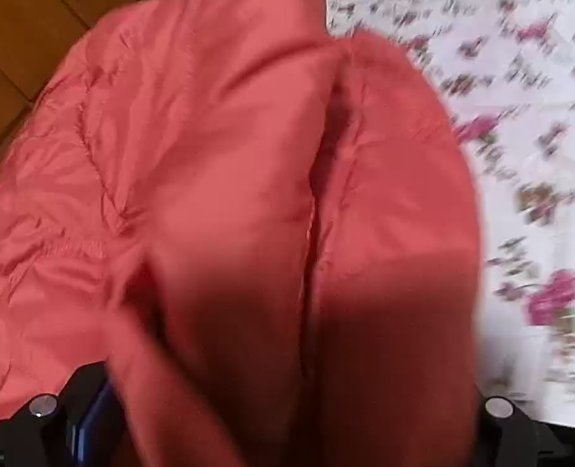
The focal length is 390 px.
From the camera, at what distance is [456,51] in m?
0.253

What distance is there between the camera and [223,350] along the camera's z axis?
0.290 ft

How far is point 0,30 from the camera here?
3.072ft

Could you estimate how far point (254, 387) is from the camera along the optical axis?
8.9 centimetres

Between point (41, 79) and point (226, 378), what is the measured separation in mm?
1424

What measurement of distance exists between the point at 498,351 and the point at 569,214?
73 millimetres

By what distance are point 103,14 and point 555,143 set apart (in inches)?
64.23

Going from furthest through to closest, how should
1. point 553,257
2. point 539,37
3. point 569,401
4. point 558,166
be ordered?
point 539,37 > point 558,166 > point 553,257 > point 569,401

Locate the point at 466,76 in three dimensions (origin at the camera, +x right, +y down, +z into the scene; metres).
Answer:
(0.124, -0.107, 0.234)

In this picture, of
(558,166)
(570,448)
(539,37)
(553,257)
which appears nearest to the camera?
(570,448)

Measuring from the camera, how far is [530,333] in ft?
0.412

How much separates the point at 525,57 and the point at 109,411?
0.965 feet

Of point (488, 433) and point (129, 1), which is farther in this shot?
point (129, 1)

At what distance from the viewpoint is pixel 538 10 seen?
227 mm

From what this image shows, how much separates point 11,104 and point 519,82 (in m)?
1.374

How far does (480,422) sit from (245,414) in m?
0.056

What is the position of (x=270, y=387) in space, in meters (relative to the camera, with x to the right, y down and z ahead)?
(-0.004, 0.037, 0.090)

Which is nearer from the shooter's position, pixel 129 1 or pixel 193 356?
pixel 193 356

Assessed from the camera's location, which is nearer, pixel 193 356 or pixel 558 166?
pixel 193 356

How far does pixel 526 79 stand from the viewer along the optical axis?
0.203m

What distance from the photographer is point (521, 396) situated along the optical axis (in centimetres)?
11.3

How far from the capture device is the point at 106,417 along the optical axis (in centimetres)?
7.5

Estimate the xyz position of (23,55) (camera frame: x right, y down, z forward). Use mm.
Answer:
(-908, -621, 1023)
